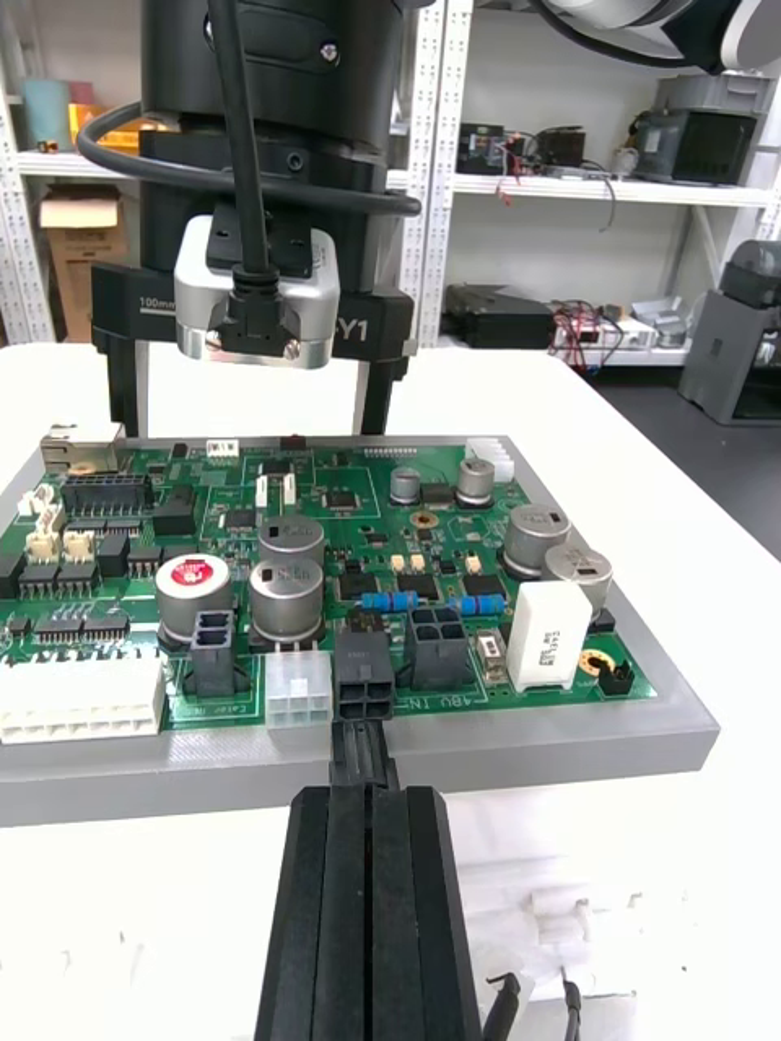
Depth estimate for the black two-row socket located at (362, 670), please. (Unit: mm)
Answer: 137 millimeters, roughly.
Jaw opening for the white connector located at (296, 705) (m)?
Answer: Approximately 0.014 meters.
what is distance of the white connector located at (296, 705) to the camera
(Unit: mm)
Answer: Somewhere near 136 millimeters.
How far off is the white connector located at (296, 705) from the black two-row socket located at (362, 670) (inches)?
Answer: Roughly 0.6 inches.
